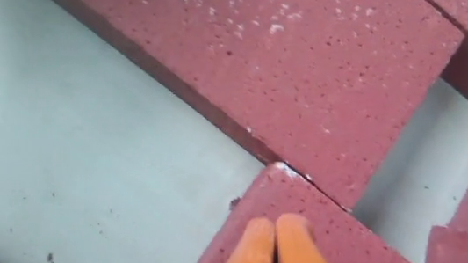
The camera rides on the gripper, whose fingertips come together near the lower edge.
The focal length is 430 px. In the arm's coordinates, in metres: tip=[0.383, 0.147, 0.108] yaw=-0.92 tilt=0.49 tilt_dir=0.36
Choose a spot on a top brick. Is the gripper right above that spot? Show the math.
Top brick: pixel (299, 45)
Where the gripper would land: (248, 224)
Gap right in the image ≈ 0.024 m
Gap up in the image ≈ 0.087 m
Image right, in the arm's axes = (cos(yaw), sin(yaw)) = (cos(-0.92), sin(-0.92)) = (0.606, -0.796)
Image up, in the arm's axes = (-sin(yaw), cos(yaw)) = (0.796, 0.606)
Move = gap right · image right + gap up · image up = 0.024 · (0.606, -0.796) + 0.087 · (0.796, 0.606) = (0.084, 0.034) m
Target = tip + move = (0.383, 0.147) + (0.084, 0.034) = (0.467, 0.181) m
Distance to move = √(0.084² + 0.034²) = 0.091 m
Lined up (within 0.02 m)? 0.091 ≥ 0.02, so no
